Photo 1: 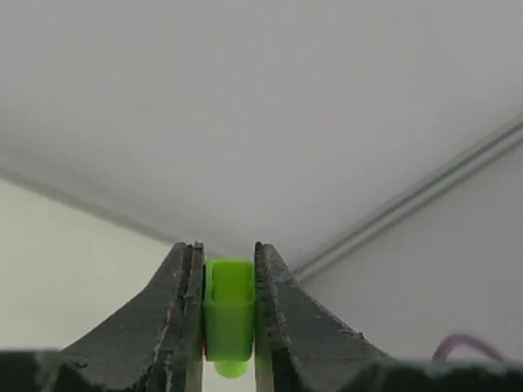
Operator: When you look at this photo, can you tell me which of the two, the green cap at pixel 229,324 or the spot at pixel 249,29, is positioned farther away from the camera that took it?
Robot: the spot at pixel 249,29
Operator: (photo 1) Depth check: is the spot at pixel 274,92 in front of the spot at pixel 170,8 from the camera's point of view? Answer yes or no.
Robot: no
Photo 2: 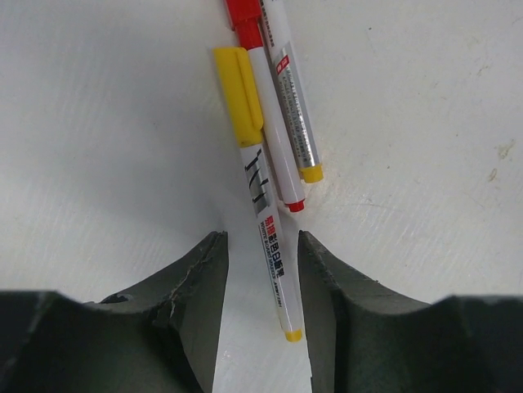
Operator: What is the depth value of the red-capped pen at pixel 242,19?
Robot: approx. 0.124 meters
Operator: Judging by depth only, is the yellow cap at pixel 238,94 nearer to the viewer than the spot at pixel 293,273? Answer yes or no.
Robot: yes
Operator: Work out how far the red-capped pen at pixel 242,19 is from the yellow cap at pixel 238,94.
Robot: approx. 0.028 meters
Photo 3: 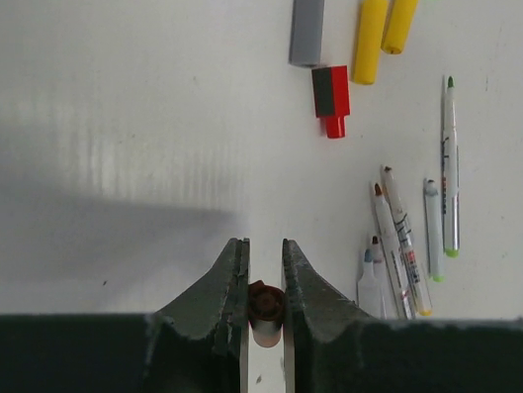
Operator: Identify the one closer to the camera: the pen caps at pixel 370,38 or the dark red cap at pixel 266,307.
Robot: the dark red cap
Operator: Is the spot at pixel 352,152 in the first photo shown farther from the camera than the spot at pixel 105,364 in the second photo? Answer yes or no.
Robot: yes
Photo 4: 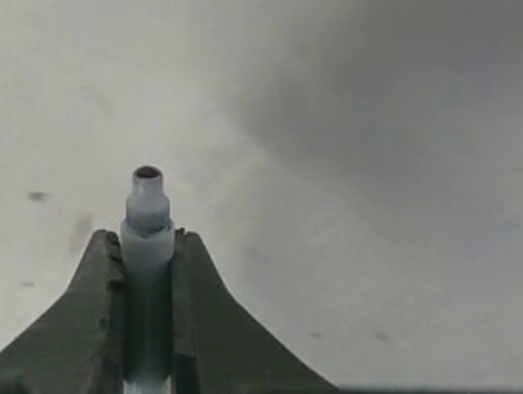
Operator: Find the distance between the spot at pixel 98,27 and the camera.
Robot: approx. 0.186 meters
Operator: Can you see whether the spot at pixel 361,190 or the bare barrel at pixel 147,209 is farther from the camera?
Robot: the spot at pixel 361,190
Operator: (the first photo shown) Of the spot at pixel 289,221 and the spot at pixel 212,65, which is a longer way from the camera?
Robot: the spot at pixel 289,221
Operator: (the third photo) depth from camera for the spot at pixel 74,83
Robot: approx. 0.121 meters
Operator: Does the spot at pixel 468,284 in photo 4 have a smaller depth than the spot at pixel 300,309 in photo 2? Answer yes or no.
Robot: no
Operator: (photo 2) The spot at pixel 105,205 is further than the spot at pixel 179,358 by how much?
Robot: approx. 0.074 meters
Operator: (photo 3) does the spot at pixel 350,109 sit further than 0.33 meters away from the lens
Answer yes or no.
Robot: no
